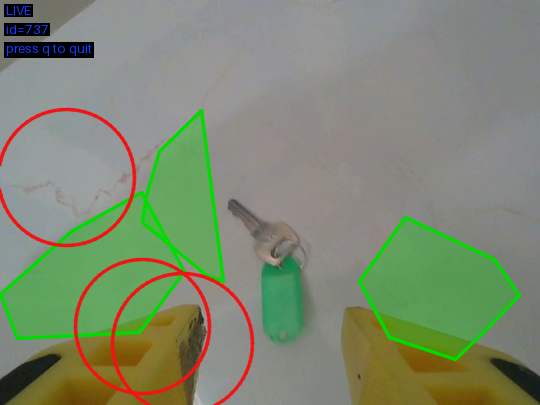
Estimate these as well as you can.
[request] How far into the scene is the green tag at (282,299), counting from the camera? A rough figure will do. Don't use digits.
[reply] Eighteen centimetres.
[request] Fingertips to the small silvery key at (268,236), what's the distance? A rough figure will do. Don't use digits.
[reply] Eleven centimetres.
